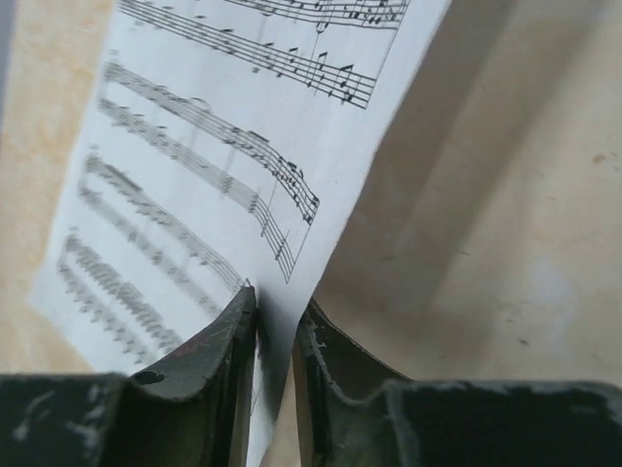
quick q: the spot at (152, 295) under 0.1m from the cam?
No

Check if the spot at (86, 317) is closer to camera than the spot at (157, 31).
No

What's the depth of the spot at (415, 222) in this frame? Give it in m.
0.133m

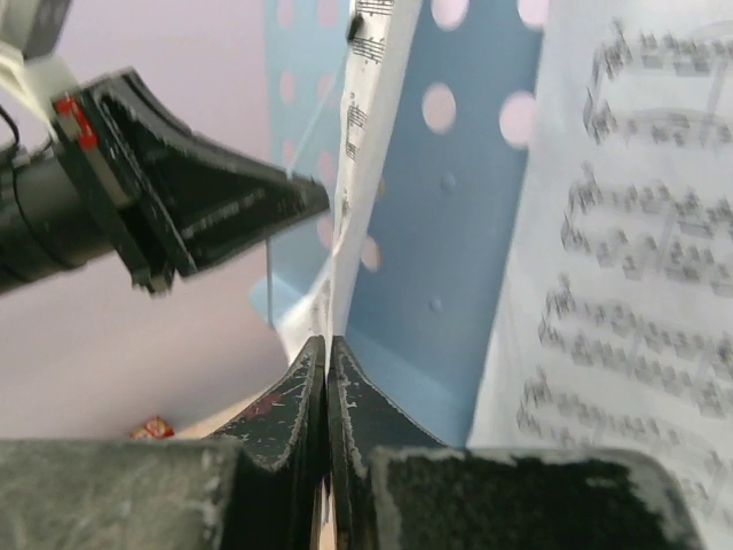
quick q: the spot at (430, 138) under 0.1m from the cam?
No

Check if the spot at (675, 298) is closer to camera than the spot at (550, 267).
Yes

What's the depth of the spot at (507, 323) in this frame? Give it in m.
0.218m

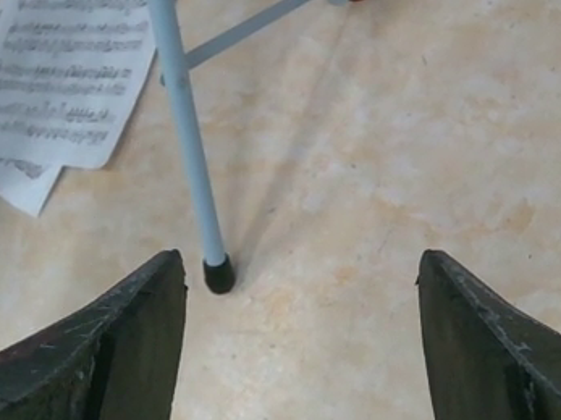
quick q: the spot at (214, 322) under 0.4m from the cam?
No

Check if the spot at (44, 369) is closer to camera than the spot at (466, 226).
Yes

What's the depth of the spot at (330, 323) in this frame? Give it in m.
0.436m

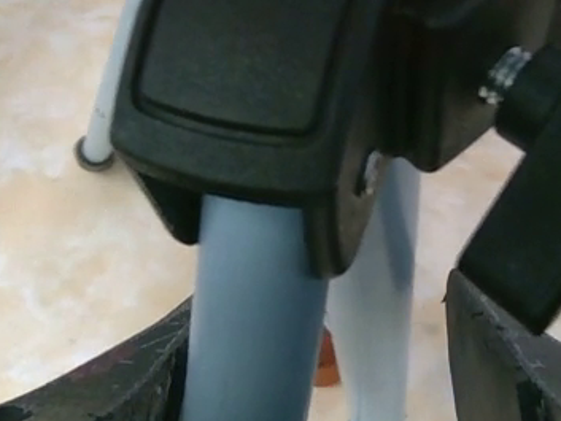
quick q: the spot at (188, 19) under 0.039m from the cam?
No

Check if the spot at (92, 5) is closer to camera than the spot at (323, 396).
No

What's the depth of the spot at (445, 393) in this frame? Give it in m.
0.294m

